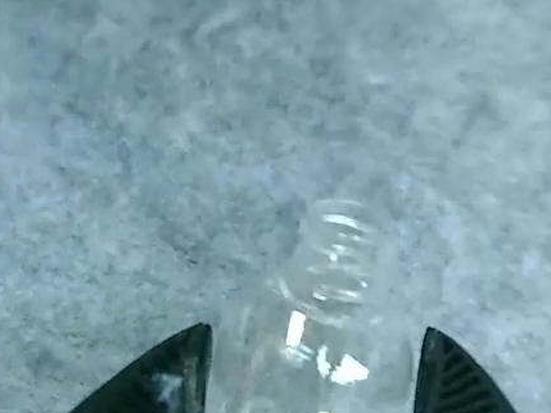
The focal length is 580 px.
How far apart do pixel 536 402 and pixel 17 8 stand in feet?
0.495

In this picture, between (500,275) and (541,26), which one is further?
(500,275)

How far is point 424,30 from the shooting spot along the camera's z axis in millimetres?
115

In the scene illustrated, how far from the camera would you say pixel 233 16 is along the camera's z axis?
0.116m

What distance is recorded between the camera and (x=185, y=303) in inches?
5.62

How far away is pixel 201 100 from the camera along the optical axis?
0.402 ft

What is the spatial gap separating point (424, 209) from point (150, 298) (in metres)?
0.069

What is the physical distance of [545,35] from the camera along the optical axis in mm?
114

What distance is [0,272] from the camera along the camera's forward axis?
0.143 metres

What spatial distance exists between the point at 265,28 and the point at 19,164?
0.063 meters

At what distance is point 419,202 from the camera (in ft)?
0.419

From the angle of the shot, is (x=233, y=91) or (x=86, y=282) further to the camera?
(x=86, y=282)

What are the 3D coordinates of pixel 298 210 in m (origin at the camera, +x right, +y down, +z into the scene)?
(0.005, 0.001, 0.131)

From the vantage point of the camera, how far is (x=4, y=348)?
0.153 m

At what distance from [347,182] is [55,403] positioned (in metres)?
0.103

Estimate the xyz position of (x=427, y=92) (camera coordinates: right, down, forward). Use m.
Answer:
(0.031, -0.023, 0.119)

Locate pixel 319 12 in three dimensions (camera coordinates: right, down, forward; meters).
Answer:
(0.008, -0.038, 0.115)

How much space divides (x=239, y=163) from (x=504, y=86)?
0.056 meters

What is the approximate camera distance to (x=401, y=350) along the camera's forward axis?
13.4 centimetres

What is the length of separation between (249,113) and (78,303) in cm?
6.6
